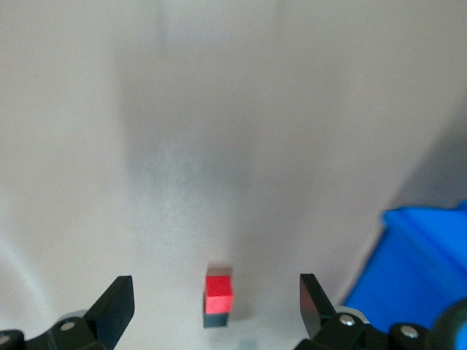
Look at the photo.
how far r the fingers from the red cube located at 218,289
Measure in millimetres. 225 mm from the fingertips.
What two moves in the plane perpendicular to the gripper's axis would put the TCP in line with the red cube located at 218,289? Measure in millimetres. The alignment correction needed for the red cube located at 218,289 in the gripper's frame is 9 mm to the left and 113 mm down.
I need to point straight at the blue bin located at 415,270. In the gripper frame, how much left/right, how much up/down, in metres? Move the gripper 0.236 m to the right and 0.079 m down.
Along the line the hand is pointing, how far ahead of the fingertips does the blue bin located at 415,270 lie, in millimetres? The blue bin located at 415,270: 174 mm.
